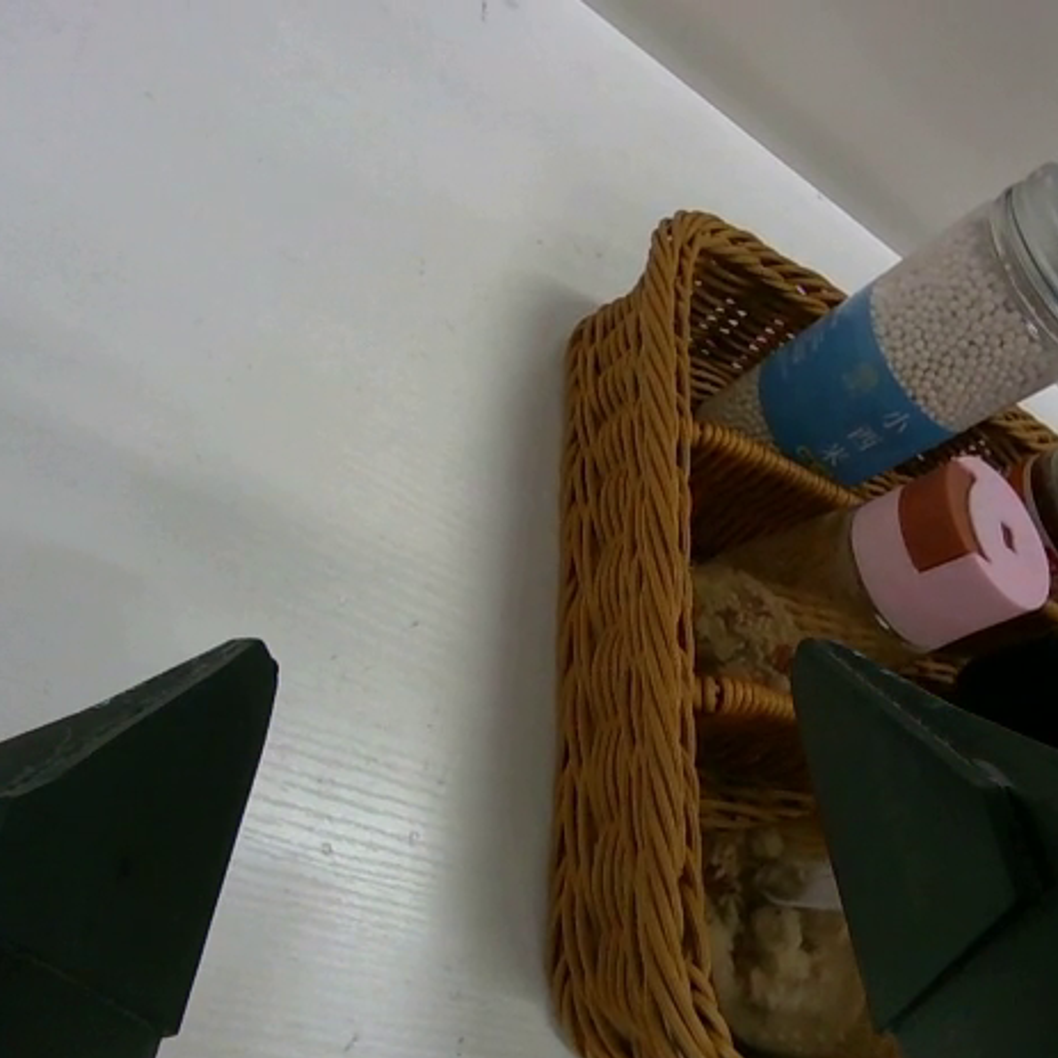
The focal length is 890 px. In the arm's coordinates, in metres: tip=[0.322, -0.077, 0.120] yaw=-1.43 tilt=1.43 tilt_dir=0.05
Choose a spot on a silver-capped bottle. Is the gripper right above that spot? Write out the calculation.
Silver-capped bottle: pixel (940, 321)
Where the gripper would land: (298, 799)
Gap right in the image ≈ 0.132 m
Gap up in the image ≈ 0.135 m
Image right, in the arm's axes = (cos(yaw), sin(yaw)) = (cos(-1.43), sin(-1.43)) = (0.140, -0.990)
Image up, in the arm's axes = (-sin(yaw), cos(yaw)) = (0.990, 0.140)
Move = gap right × image right + gap up × image up = 0.132 × (0.140, -0.990) + 0.135 × (0.990, 0.140) = (0.152, -0.112) m
Goal = tip + move = (0.322, -0.077) + (0.152, -0.112) = (0.474, -0.189) m
Length of the move = √(0.152² + (-0.112)²) = 0.189 m
Lined up (within 0.02 m)? 0.189 ≥ 0.02, so no
